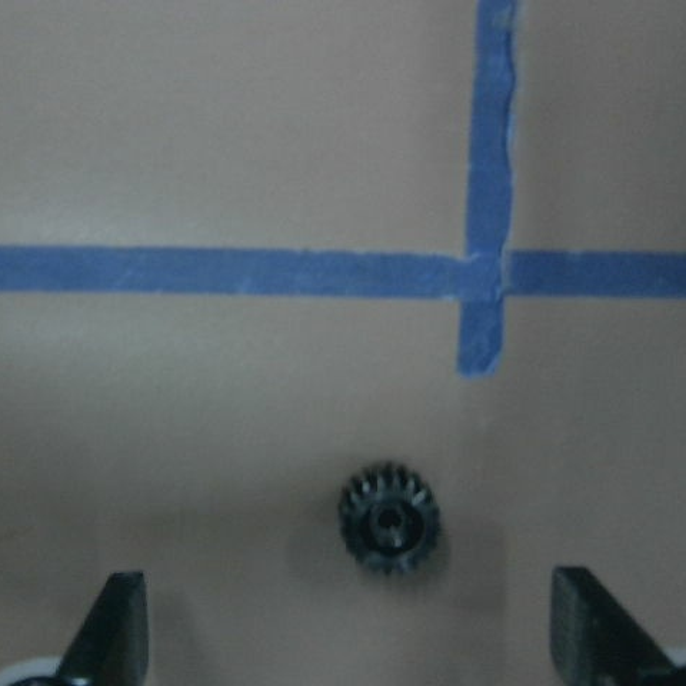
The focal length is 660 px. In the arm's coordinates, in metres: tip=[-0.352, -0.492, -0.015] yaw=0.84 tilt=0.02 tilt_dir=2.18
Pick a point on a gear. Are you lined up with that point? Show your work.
Gear: pixel (389, 510)
Going straight down, the gripper lands at: (343, 583)
Gap right in the picture ≈ 0.010 m
Gap up in the picture ≈ 0.021 m
Picture right, in the arm's axes = (cos(yaw), sin(yaw)) = (cos(0.84), sin(0.84)) = (0.667, 0.745)
Picture up, in the arm's axes = (-sin(yaw), cos(yaw)) = (-0.745, 0.667)
Move = gap right × picture right + gap up × picture up = 0.010 × (0.667, 0.745) + 0.021 × (-0.745, 0.667) = (-0.009, 0.021) m
New position = tip + move = (-0.352, -0.492) + (-0.009, 0.021) = (-0.361, -0.471) m
Distance to move = √((-0.009)² + 0.021²) = 0.023 m
Lined up (within 0.02 m)? 0.023 ≥ 0.02, so no
